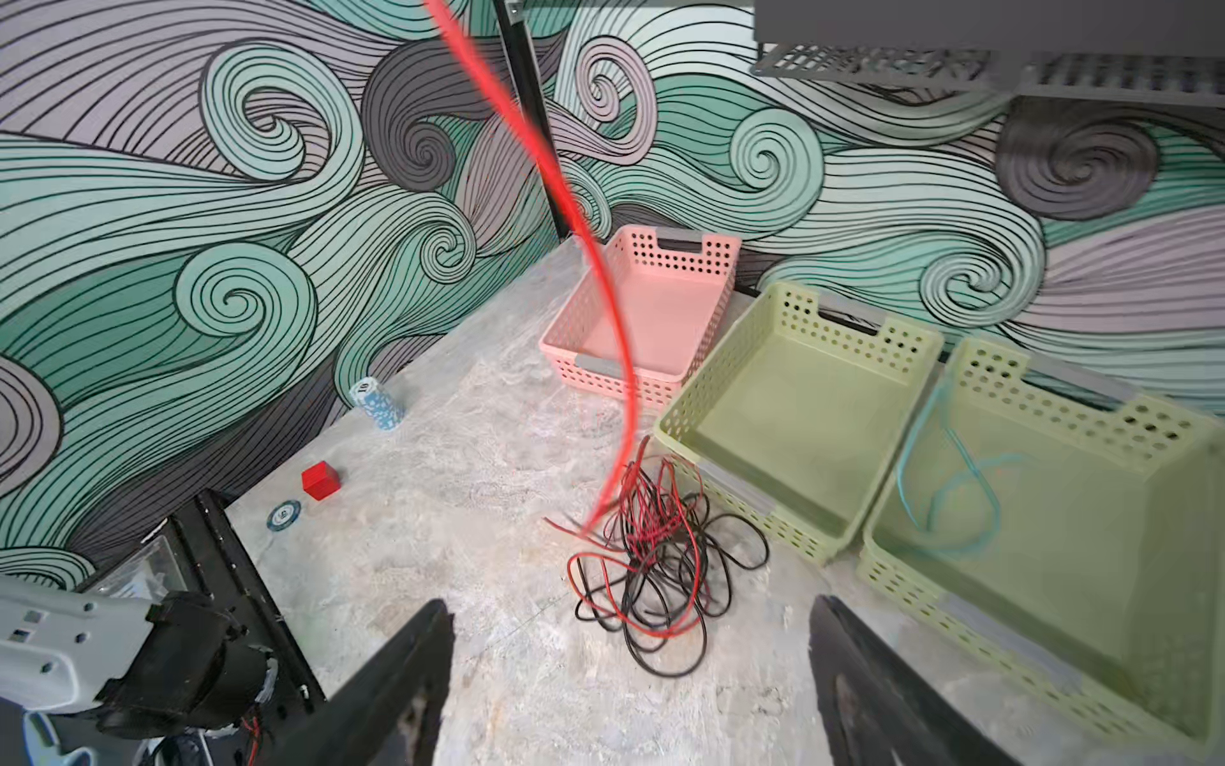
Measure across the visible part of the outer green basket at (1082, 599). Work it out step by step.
Actual size ≈ 29.2 cm
Opposite edges: (1021, 686), (1131, 388)
Size in the image = √((1131 − 1021)² + (686 − 388)²) = 318 px
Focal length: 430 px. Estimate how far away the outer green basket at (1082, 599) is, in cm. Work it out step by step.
Depth = focal length × actual size ÷ size in the image = 430 × 29.2 ÷ 318 = 39.5 cm
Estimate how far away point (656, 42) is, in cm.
59.5
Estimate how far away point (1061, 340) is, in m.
0.51
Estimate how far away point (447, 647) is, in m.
0.09
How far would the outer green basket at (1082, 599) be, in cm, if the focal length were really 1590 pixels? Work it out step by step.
Depth = focal length × actual size ÷ size in the image = 1590 × 29.2 ÷ 318 = 146.0 cm
